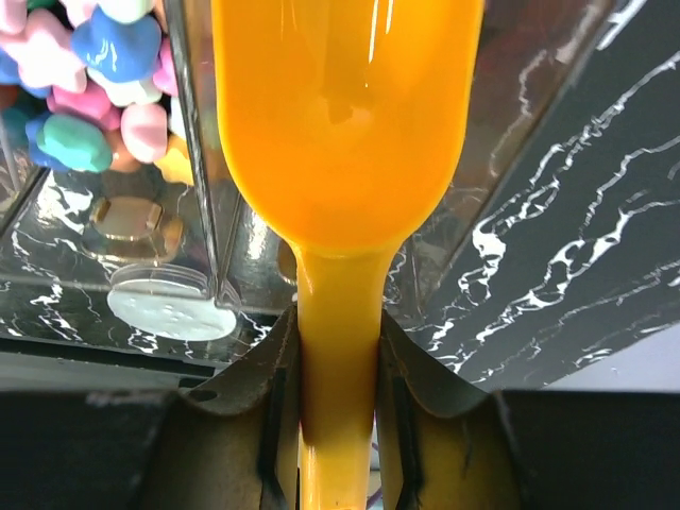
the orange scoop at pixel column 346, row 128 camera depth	0.093 m.
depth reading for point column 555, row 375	0.388 m.
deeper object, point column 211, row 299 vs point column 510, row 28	Point column 211, row 299.
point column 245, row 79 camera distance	0.088 m.
